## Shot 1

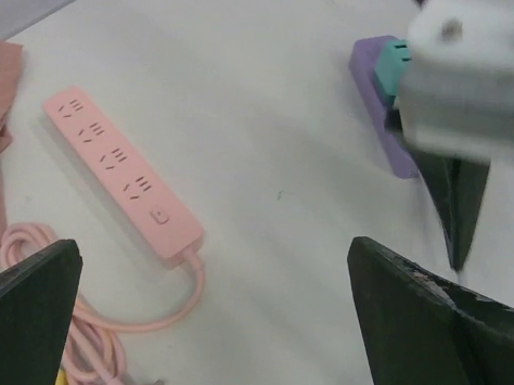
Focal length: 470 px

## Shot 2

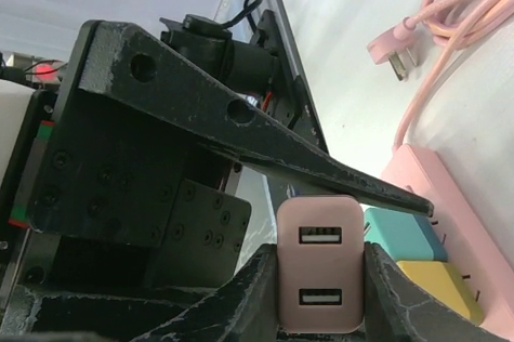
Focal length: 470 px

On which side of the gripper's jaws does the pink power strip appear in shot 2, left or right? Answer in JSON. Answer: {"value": "right"}
